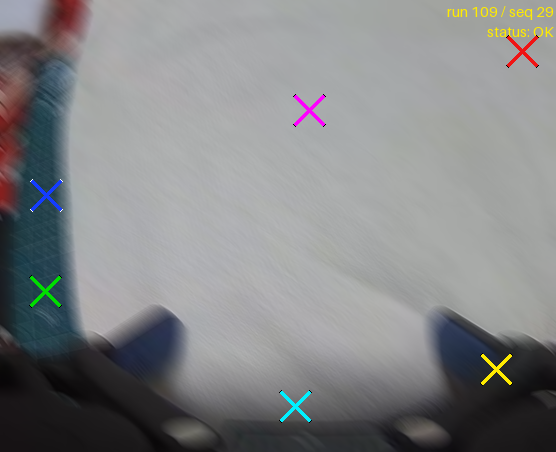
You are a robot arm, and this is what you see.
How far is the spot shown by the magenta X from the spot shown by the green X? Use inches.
6

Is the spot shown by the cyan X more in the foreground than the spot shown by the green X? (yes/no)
Yes.

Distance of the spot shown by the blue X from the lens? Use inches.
8

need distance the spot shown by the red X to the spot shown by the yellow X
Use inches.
9

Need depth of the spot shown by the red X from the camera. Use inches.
8

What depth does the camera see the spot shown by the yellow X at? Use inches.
3

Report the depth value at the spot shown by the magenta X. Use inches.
7

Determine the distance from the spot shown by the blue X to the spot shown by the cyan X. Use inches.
7

